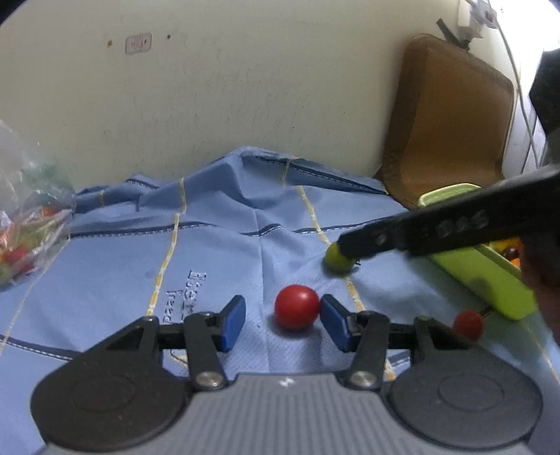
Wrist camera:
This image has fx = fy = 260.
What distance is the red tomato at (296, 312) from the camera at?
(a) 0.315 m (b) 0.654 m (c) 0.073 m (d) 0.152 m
(d) 0.152 m
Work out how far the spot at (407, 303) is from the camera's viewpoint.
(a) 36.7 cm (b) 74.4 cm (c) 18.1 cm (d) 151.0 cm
(c) 18.1 cm
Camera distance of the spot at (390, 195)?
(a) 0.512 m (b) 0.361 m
(b) 0.361 m
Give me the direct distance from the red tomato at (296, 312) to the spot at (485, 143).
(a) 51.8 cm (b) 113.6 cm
(a) 51.8 cm
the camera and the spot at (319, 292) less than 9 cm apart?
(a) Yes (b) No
(b) No
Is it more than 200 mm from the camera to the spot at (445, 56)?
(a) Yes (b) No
(a) Yes
